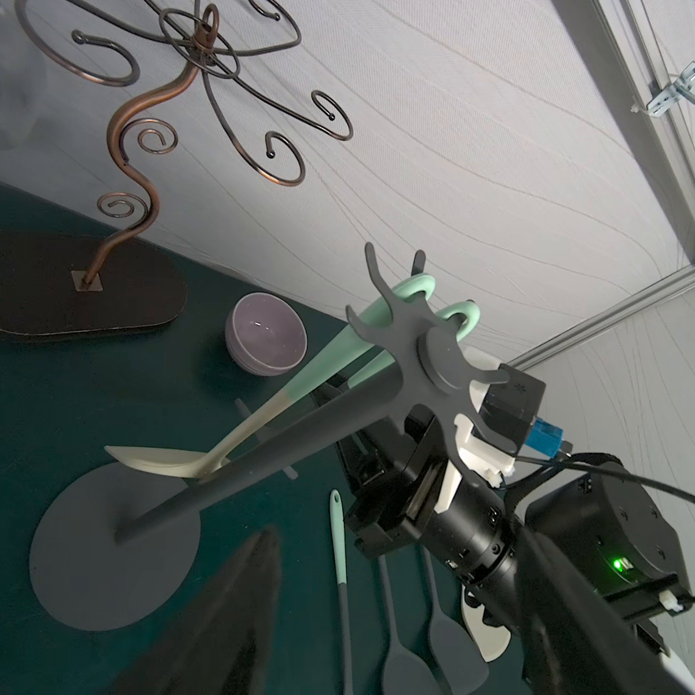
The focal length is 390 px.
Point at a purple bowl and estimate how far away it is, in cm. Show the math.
Position in the image: (263, 336)
Endpoints: (231, 356), (296, 313)
Size in pixels = sqrt((296 - 231)^2 + (356 - 313)^2) = 78 px
True size: about 11.5 cm
Distance = focal length * true size / size in pixels = 390 * 11.5 / 78 = 57.5 cm
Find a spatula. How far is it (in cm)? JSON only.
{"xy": [453, 647], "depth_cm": 57.1}
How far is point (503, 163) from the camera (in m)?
0.54
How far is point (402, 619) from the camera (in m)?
0.56
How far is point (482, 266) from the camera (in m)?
0.71
